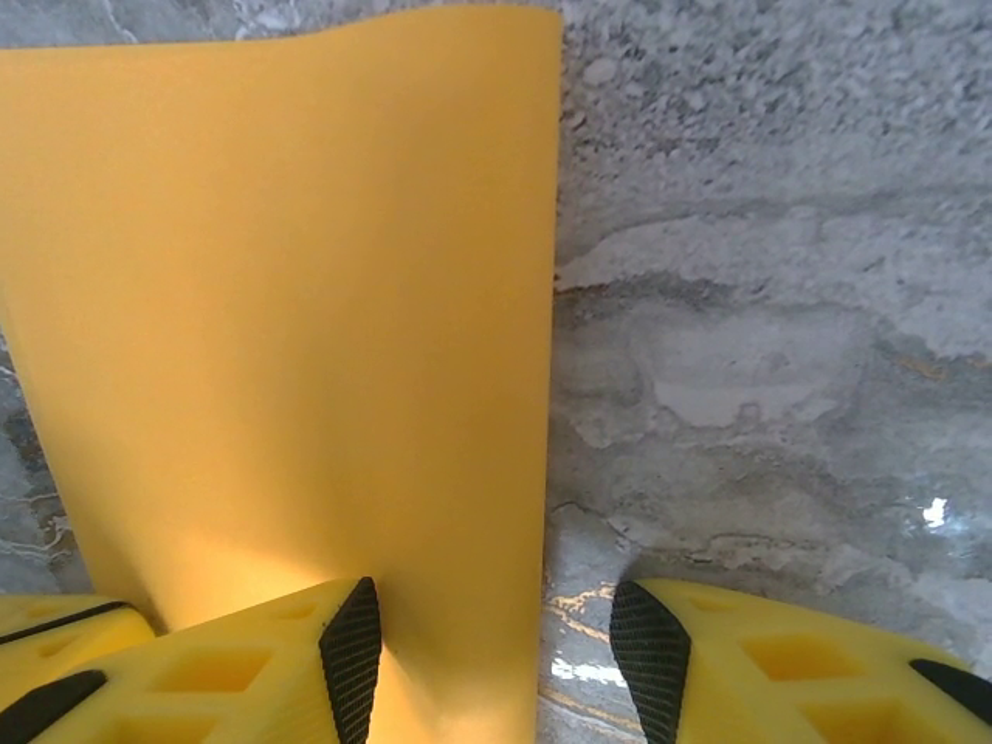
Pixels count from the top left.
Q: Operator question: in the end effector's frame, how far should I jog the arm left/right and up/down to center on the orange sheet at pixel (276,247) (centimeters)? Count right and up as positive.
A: -2.9, 5.3
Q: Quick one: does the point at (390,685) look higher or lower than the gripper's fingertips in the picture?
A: lower
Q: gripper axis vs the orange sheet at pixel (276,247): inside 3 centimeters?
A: no
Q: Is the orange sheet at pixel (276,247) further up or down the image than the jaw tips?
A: up
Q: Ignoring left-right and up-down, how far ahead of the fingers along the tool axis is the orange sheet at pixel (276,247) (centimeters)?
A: 0.8
